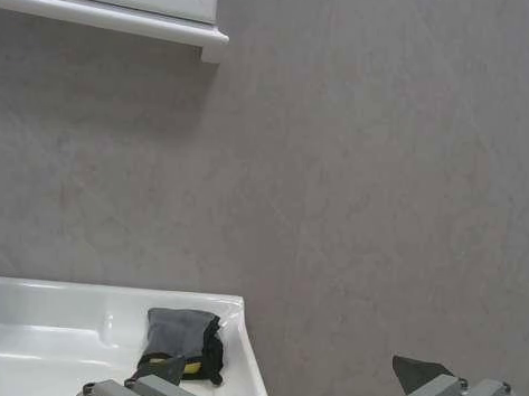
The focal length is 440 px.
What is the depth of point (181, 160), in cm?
68.4
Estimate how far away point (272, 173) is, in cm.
71.6
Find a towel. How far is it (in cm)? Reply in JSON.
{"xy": [182, 343], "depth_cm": 58.3}
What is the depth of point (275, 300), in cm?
77.2
